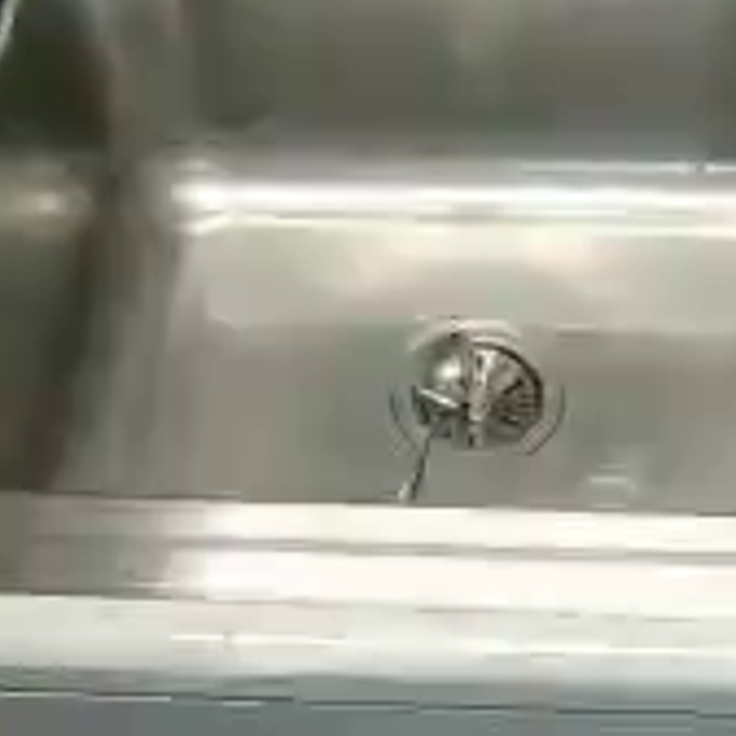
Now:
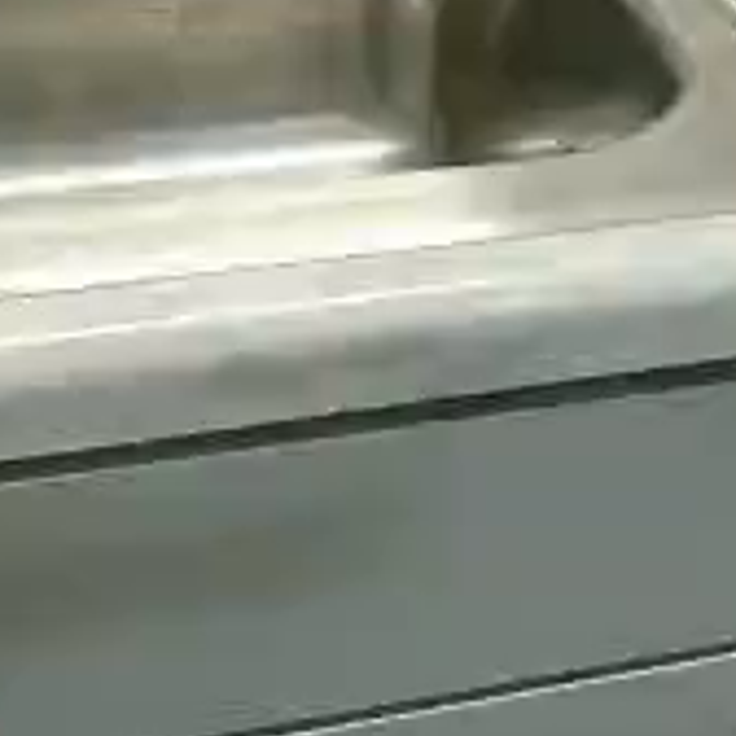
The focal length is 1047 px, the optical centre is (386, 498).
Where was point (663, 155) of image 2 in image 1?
out of view
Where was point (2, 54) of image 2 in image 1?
[458, 77]
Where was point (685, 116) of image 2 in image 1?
out of view
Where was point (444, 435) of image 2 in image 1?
out of view
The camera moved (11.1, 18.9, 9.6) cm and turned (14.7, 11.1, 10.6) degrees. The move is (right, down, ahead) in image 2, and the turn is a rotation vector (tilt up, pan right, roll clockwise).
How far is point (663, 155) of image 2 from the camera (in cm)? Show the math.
In image 1: out of view, so can't triangulate
Estimated depth ≈ 32.9 cm
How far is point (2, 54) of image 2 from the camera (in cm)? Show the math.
In image 1: (458, 77)
Lens distortion: small
With the camera's turn undone = (458, 77) rotated by (-14.7, -11.1, -10.6) degrees = (206, 375)
Parallax in y = 375 - 54 = 321 px
Pixels from centre = 375 - 498 = -123 px
Depth = (focal length * move down - pixels from centre * move ahead) / parallax = (1047 * 18.9 - (-123) * 9.6) / 321 = (19788.3 - (-1180.8)) / 321 = 20969.1 / 321 = 65.3 cm
